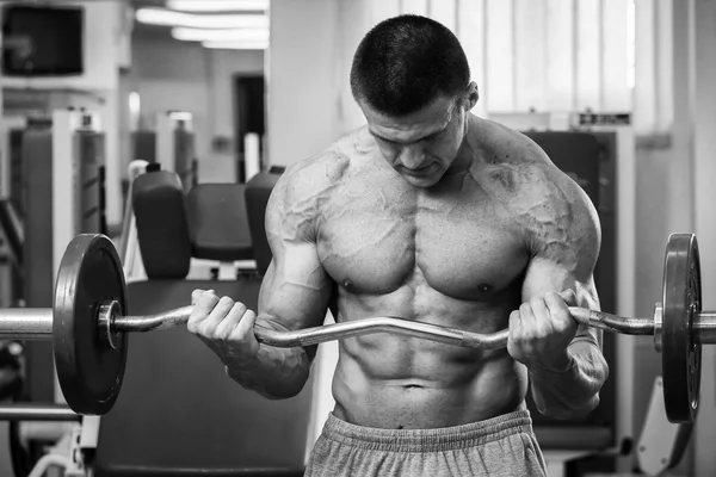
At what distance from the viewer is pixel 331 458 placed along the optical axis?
209cm

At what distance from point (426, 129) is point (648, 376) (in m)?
3.68

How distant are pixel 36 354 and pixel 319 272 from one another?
10.2 ft

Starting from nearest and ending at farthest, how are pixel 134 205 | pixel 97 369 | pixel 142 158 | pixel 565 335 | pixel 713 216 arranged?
pixel 565 335 → pixel 97 369 → pixel 134 205 → pixel 713 216 → pixel 142 158

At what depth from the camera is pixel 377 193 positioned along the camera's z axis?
211 cm

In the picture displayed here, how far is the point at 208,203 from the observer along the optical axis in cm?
367

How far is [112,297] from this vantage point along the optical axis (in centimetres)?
207

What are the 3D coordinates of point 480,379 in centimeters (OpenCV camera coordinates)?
(23, 26, 207)

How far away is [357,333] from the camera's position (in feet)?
5.84

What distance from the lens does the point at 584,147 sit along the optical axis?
179 inches

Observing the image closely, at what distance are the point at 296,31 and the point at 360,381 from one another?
145 inches

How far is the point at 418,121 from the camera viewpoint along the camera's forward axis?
1874 millimetres

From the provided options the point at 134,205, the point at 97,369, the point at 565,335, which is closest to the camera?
the point at 565,335

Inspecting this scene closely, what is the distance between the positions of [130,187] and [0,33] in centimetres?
505

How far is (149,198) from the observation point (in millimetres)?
3402

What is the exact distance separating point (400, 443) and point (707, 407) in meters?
3.26

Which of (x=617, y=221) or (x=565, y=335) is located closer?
(x=565, y=335)

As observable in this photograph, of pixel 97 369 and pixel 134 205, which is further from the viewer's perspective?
pixel 134 205

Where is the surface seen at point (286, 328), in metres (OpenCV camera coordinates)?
(-0.13, 0.17, 2.09)

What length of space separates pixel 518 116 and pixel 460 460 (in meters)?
2.97

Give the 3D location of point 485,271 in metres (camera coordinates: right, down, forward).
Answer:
(0.23, 0.06, 2.03)

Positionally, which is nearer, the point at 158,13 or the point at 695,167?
the point at 695,167

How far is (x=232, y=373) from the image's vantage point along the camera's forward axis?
197 cm
